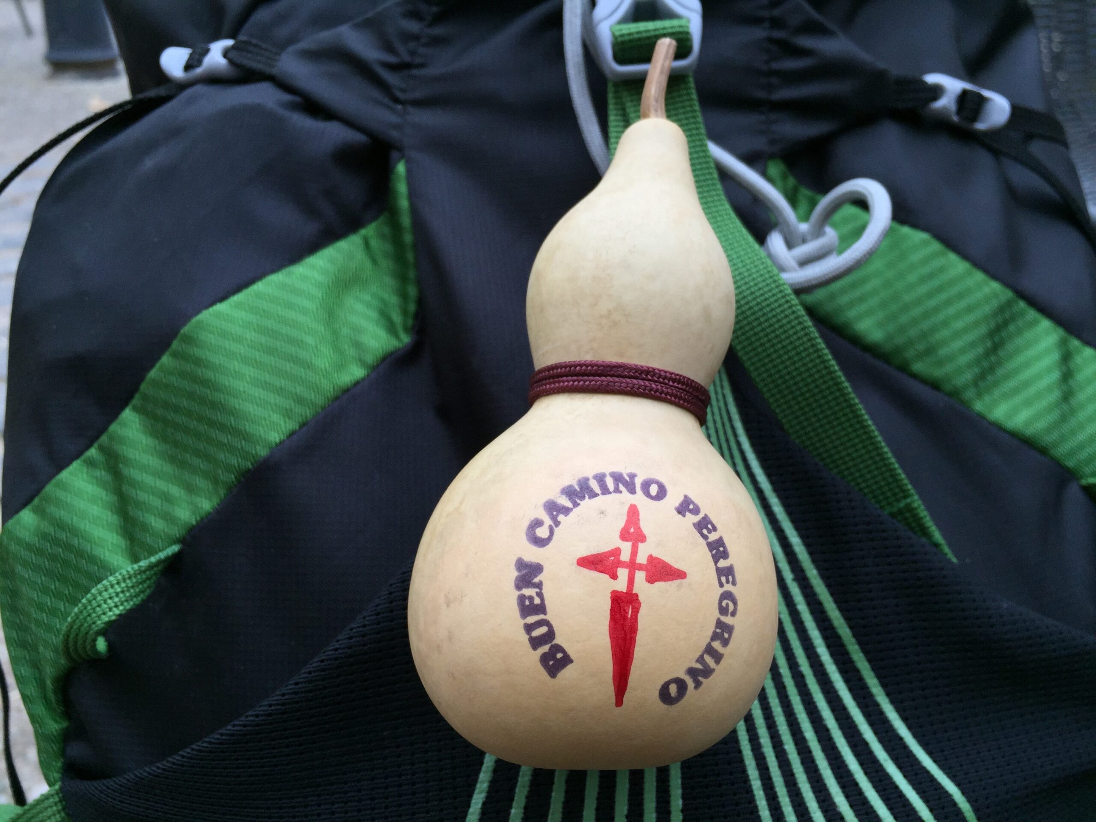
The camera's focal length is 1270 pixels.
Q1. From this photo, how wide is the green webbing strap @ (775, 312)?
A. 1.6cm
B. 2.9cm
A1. A. 1.6cm

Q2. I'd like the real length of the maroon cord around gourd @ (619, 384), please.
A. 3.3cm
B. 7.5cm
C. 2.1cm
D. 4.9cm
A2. A. 3.3cm

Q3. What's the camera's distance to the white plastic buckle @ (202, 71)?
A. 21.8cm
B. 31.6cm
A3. B. 31.6cm

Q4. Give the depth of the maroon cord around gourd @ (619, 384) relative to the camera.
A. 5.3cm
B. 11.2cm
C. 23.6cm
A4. C. 23.6cm

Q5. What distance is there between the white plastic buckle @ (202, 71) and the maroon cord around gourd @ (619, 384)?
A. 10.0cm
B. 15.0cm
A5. B. 15.0cm

